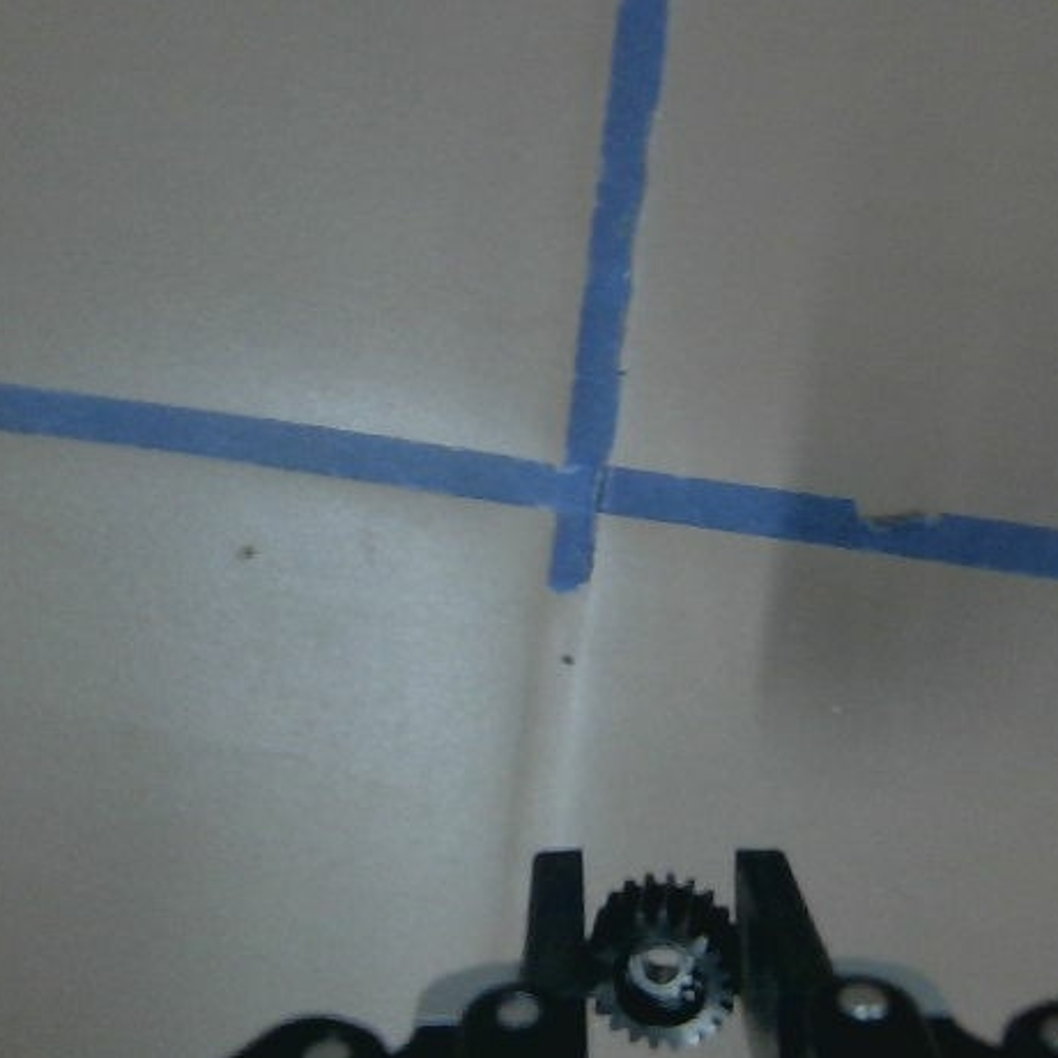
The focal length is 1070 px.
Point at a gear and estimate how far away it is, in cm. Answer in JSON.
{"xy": [663, 951], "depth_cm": 13.9}
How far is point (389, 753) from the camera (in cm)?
23.5
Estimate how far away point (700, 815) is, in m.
0.229
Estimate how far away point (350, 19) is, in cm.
21.0
